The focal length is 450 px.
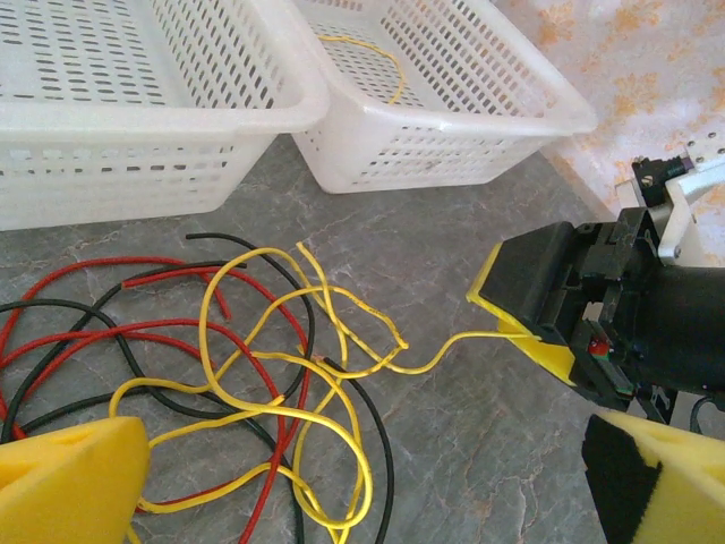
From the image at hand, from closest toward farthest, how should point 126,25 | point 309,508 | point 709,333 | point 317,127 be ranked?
point 709,333, point 309,508, point 317,127, point 126,25

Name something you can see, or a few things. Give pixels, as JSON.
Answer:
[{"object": "cables", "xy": [261, 363]}]

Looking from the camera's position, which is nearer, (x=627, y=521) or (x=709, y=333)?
(x=627, y=521)

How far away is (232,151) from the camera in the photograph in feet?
0.718

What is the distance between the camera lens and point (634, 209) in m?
0.198

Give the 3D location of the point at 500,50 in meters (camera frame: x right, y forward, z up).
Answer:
(0.140, 0.433, 0.218)

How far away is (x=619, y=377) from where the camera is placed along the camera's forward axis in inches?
7.79

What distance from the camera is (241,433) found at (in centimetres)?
21.9

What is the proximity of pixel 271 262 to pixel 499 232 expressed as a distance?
0.736ft

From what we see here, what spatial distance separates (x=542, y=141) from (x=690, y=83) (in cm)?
25.6

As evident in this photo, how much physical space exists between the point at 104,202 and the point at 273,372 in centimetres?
12.4

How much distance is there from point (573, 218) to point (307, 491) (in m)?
0.405

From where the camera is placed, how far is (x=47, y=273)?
226mm

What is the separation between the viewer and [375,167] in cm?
31.0

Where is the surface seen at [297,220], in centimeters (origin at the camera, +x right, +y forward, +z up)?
(-4.2, 31.7, 3.7)

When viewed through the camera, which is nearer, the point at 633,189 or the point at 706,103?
the point at 633,189

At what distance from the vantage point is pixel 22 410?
0.621 ft

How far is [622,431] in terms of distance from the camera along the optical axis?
0.079 meters
